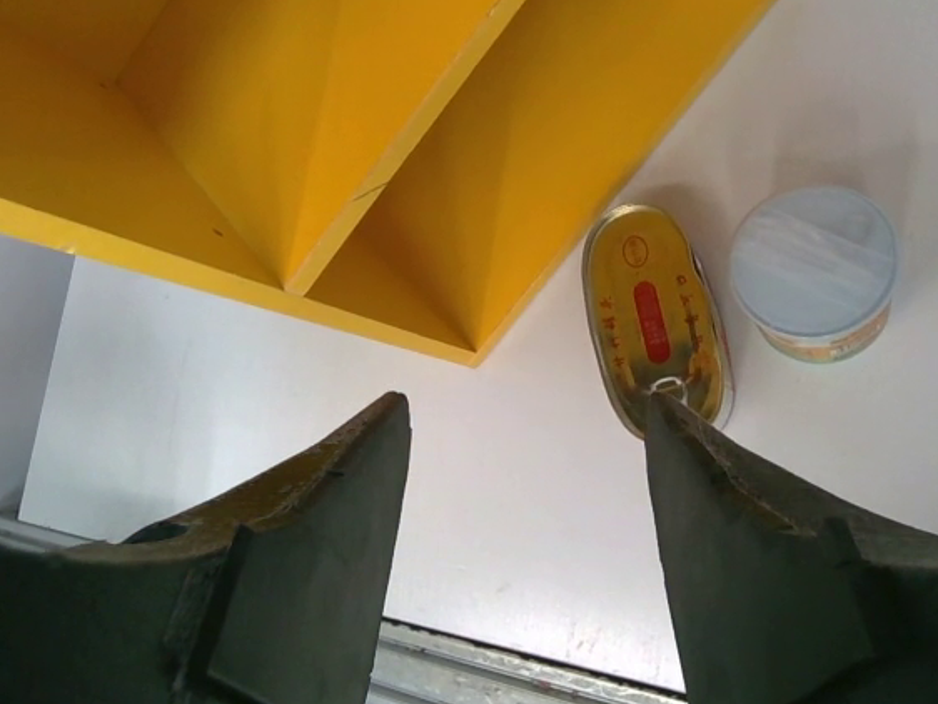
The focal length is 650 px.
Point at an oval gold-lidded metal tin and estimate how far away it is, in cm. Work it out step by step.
Pixel: (651, 311)
Edge pixels: (591, 336), (714, 305)
Span in the image = √((714 - 591)² + (336 - 305)²) = 127 px
Actual span ≈ 7.4 cm
Distance from the camera = focal length · actual span / span in the image = 650 · 7.4 / 127 = 37.9 cm
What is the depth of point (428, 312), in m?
0.459
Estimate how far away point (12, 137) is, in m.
0.245
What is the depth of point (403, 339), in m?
0.389
